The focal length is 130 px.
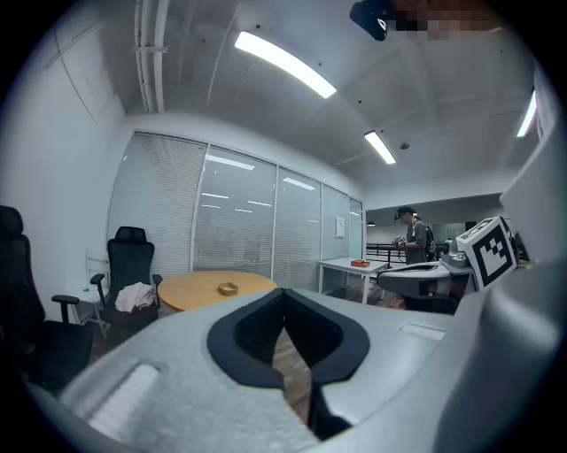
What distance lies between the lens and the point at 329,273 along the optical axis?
267.0cm

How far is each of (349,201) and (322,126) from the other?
202.6 centimetres

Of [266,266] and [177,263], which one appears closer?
[177,263]

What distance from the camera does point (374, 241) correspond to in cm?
447.3

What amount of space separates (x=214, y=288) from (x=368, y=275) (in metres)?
1.947

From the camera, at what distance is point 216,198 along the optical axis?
5.312ft

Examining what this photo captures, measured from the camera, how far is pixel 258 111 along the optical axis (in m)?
2.027

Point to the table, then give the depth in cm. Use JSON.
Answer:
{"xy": [199, 286], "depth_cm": 91.3}

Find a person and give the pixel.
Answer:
[415,234]

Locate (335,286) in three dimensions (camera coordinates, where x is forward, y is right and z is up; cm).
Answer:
(279.2, 119.5, -143.7)

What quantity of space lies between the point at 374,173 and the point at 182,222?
17.341 ft

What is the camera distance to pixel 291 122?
2430mm

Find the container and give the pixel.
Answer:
[229,287]

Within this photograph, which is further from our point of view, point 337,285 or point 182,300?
point 337,285

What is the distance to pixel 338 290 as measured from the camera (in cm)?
278.9

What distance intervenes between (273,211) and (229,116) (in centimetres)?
174.6

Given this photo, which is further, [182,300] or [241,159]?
[241,159]

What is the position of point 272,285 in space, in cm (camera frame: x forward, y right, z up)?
(115.8, -10.0, -56.5)

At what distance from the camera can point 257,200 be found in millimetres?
1939

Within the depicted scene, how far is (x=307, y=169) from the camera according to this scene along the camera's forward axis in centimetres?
260.2
